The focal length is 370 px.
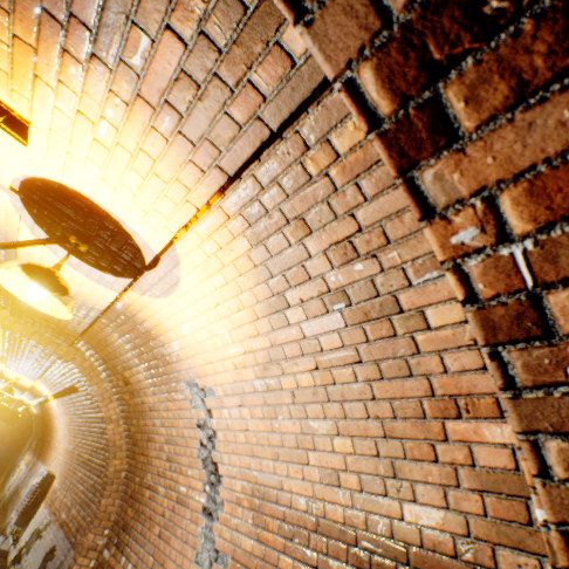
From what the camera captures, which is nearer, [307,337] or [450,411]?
[450,411]

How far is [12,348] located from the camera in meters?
6.97

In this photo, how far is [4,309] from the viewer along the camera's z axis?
4.92m

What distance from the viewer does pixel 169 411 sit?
385 centimetres

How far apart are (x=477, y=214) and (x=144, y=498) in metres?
5.06

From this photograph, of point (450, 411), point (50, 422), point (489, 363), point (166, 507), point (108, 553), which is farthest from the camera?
point (50, 422)

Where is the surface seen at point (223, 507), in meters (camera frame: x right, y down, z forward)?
(-0.50, 1.83, 2.91)

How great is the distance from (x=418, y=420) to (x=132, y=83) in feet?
5.72

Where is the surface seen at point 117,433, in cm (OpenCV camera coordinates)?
(-244, 219, 528)

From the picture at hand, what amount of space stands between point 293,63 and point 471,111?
803 millimetres

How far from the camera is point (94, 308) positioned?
3.51 metres

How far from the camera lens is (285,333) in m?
2.11

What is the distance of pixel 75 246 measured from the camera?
2412 millimetres

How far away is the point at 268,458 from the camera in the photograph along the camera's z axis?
2.48 m

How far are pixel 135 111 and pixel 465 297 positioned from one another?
143cm

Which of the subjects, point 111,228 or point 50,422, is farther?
point 50,422

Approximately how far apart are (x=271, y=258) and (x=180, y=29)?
1.00 m

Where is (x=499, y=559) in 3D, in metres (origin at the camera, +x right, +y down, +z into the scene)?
(0.79, 1.02, 1.31)

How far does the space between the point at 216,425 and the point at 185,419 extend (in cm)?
64

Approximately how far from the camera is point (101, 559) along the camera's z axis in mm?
4560

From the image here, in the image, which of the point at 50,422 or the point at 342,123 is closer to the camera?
the point at 342,123

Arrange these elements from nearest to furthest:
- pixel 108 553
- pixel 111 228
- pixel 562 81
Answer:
1. pixel 562 81
2. pixel 111 228
3. pixel 108 553

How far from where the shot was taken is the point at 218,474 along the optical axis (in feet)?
9.97
